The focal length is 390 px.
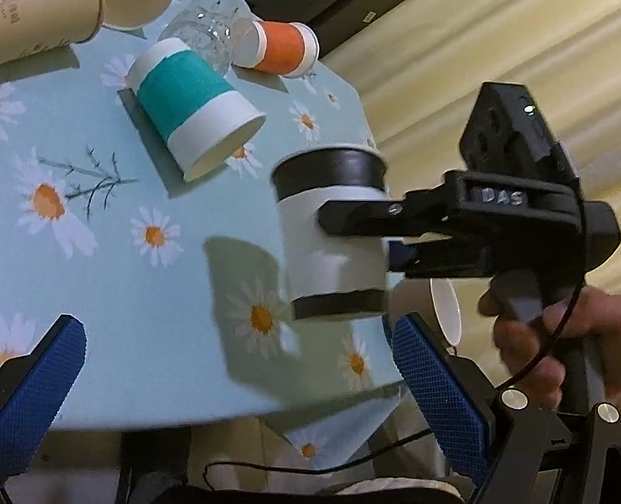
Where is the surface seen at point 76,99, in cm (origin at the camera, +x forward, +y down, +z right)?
(21.2, -10.3, -15.7)

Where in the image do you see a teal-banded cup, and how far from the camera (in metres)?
[193,106], 0.229 metres

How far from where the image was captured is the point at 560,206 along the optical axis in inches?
6.19

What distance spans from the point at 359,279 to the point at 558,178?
0.125 metres

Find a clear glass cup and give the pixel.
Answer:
(209,25)

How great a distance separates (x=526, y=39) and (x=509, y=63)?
4.00 inches

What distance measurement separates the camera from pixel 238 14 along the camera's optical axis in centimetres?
30.1

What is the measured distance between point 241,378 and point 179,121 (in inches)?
7.09

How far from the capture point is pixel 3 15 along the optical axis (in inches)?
5.09

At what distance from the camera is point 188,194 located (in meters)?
0.272

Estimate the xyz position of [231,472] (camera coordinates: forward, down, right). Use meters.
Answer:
(0.684, 0.454, -0.140)

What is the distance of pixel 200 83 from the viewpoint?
0.232 meters

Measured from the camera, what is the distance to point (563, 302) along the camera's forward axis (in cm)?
18.0

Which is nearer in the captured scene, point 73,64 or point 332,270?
point 332,270

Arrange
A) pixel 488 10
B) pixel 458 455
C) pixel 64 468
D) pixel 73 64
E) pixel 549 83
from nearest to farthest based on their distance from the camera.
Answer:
pixel 458 455
pixel 73 64
pixel 64 468
pixel 549 83
pixel 488 10

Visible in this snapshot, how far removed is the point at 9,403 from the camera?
6.0 centimetres

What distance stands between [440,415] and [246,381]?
0.628 feet

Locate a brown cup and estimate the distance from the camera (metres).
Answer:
[31,13], 0.145 metres

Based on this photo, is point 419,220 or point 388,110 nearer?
point 419,220

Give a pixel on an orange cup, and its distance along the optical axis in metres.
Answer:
[281,44], 0.373 metres

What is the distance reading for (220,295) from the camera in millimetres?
266
